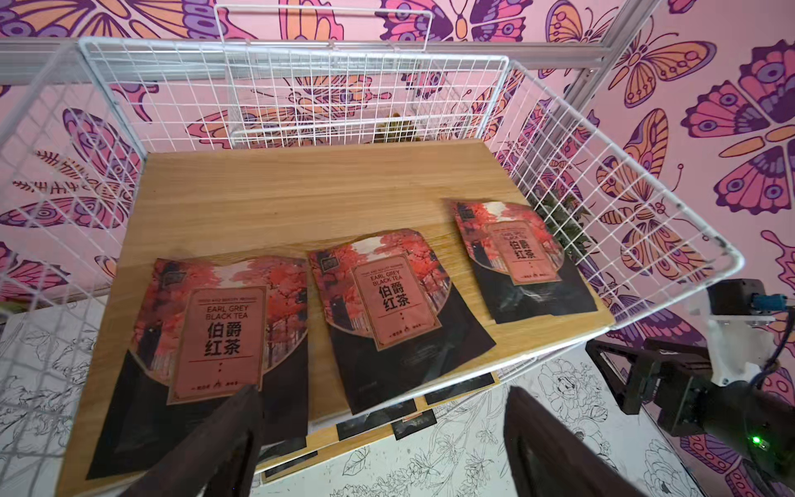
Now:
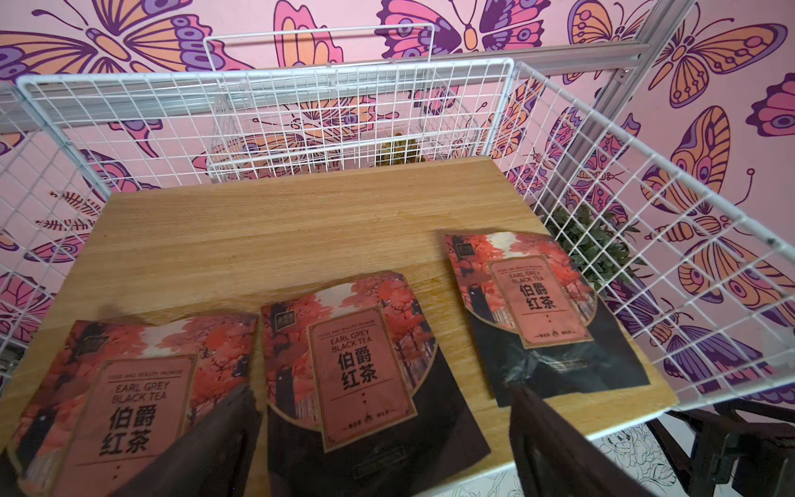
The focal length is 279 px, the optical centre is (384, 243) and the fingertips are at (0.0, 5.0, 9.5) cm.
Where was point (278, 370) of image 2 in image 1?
[331, 299]
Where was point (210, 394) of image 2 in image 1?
[281, 314]
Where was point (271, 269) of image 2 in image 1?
[310, 224]
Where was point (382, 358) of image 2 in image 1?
[412, 290]
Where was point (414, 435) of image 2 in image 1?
[441, 339]
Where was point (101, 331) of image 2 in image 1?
[177, 268]
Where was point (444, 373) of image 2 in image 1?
[458, 300]
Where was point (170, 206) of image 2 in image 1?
[206, 167]
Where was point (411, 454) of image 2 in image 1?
[440, 351]
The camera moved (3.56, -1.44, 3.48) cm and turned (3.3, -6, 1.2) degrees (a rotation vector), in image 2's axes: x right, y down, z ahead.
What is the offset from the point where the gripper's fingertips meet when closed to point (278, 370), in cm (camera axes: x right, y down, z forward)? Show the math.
Match in image 1: (331, 299)
Lens distortion: small
Corrected for the turn = (331, 299) rotated by (-3.3, 6, -1.2) degrees = (362, 316)
Parallax in x = 362 - 278 = 84 px
Pixels from centre = 362 - 384 = -22 px
Depth = (focal length * move right - pixels from centre * move ahead) / parallax = (279 * 3.56 - (-22) * 3.48) / 84 = (993.24 - (-76.56)) / 84 = 1069.8 / 84 = 12.7 cm
Right of the camera ≈ -4.9 cm
Down from the camera ≈ 5.4 cm
Offset = (right, down, depth) - fingertips = (-4.9, 5.4, 12.7) - (0.0, 5.0, 9.5) = (-4.9, 0.4, 3.2) cm
Is that point where the fingertips would close? no
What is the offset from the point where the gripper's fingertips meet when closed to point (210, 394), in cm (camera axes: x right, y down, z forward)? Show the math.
Match in image 1: (281, 314)
Lens distortion: small
Corrected for the turn = (281, 314) rotated by (-3.3, 6, -1.2) degrees = (313, 331)
Parallax in x = 313 - 210 = 103 px
Pixels from centre = 313 - 384 = -71 px
Depth = (focal length * move right - pixels from centre * move ahead) / parallax = (279 * 3.56 - (-71) * 3.48) / 103 = (993.24 - (-247.08)) / 103 = 1240.32 / 103 = 12.0 cm
Right of the camera ≈ -7.5 cm
Down from the camera ≈ 6.1 cm
Offset = (right, down, depth) - fingertips = (-7.5, 6.1, 12.0) - (0.0, 5.0, 9.5) = (-7.5, 1.1, 2.5) cm
Is that point where the fingertips would close? no
